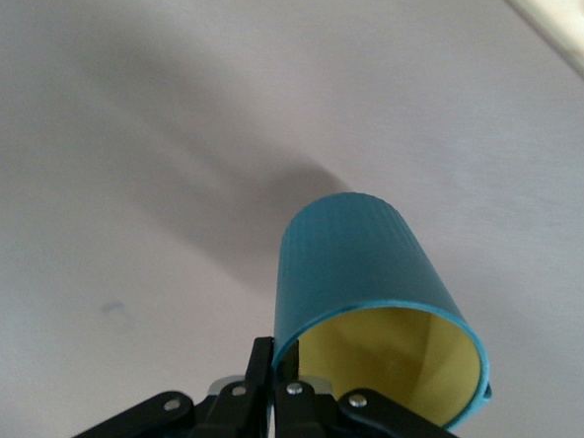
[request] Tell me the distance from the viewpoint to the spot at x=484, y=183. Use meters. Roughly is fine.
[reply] 0.26
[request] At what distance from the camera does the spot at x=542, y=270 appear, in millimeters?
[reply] 276
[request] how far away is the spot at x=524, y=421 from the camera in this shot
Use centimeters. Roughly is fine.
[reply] 31
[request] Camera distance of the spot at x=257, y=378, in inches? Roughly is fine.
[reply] 5
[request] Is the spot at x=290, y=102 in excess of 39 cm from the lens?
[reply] no
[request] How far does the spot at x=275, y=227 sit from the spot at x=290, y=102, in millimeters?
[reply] 88
